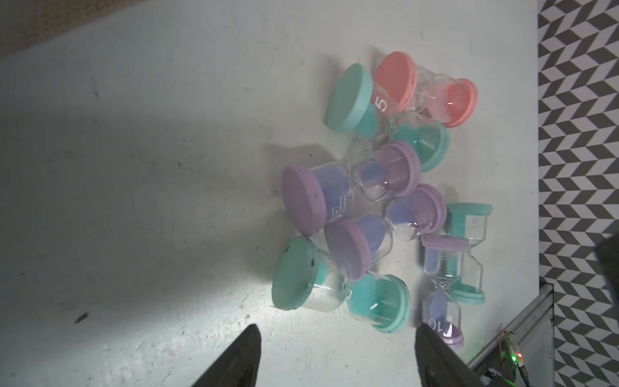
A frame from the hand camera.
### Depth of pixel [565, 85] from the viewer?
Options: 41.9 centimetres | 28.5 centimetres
41.9 centimetres

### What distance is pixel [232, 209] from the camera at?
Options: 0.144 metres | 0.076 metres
0.144 metres

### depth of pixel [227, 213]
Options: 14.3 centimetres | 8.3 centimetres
14.3 centimetres

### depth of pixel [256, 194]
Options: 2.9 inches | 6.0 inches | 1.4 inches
6.0 inches

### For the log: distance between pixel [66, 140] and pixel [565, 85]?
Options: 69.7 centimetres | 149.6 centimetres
69.7 centimetres

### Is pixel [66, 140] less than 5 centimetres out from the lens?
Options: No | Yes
No

